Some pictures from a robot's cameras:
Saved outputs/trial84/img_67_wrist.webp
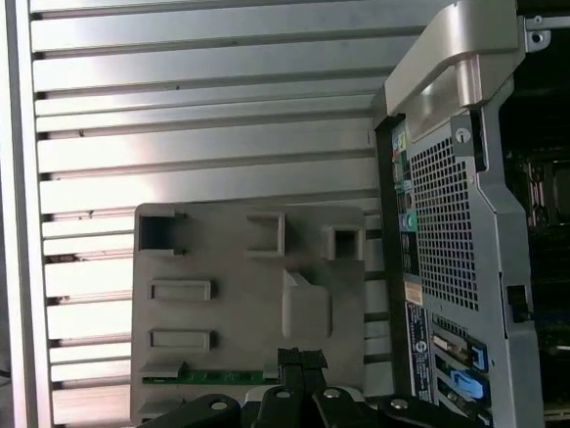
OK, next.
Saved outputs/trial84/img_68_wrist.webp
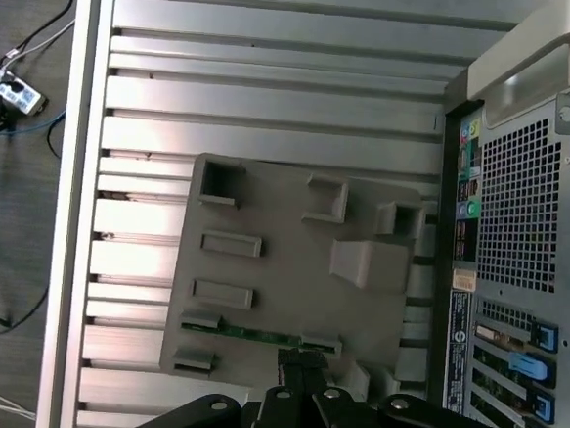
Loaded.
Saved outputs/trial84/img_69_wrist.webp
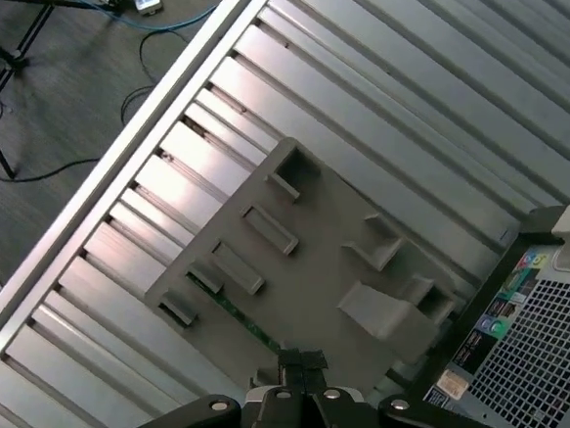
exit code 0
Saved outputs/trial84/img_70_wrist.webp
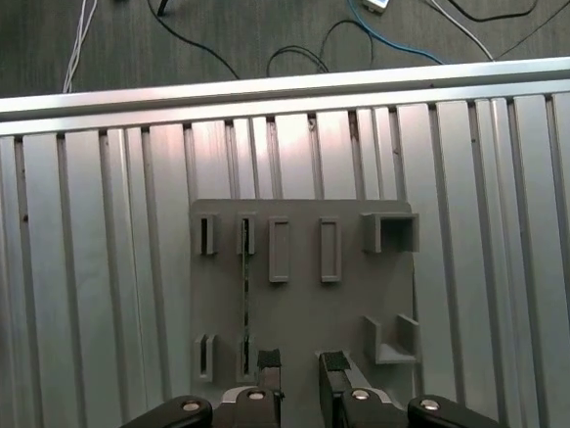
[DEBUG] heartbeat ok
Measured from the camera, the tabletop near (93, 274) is 14.0 inches away.
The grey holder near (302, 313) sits 14.1 inches from the camera.
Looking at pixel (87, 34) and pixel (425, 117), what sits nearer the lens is pixel (425, 117).
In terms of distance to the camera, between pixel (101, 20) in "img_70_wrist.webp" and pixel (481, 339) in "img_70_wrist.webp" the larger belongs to pixel (101, 20) in "img_70_wrist.webp".
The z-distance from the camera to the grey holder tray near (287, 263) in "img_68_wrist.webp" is 14.2 inches.
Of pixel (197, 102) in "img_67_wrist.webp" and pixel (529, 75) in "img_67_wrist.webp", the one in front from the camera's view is pixel (529, 75) in "img_67_wrist.webp".
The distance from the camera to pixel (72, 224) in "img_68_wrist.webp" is 14.2 inches.
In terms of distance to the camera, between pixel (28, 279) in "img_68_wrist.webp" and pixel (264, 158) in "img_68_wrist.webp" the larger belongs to pixel (28, 279) in "img_68_wrist.webp".
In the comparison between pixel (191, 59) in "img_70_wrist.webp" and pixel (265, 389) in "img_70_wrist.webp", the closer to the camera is pixel (265, 389) in "img_70_wrist.webp".
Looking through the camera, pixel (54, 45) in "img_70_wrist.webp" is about 47.1 inches away.
